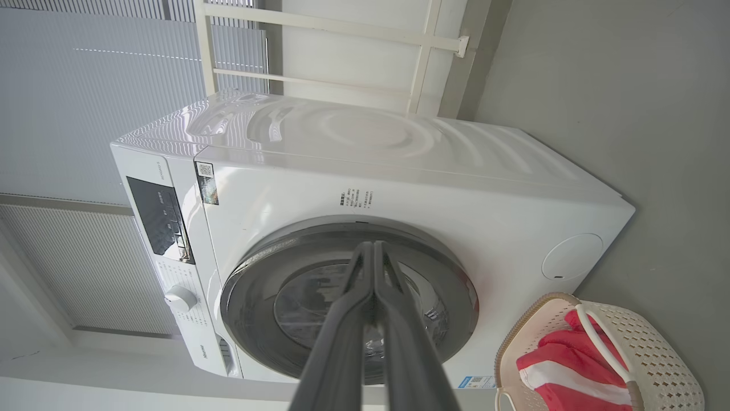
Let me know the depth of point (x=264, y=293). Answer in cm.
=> I'd estimate 45.8 centimeters.
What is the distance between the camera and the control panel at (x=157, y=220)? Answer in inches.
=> Around 16.8 inches.
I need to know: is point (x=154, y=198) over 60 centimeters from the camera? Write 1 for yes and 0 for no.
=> 0
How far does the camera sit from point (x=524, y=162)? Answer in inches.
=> The camera is 20.8 inches from point (x=524, y=162).
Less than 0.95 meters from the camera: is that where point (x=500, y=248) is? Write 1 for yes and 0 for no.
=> 1
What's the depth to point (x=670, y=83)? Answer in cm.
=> The depth is 40.1 centimeters.
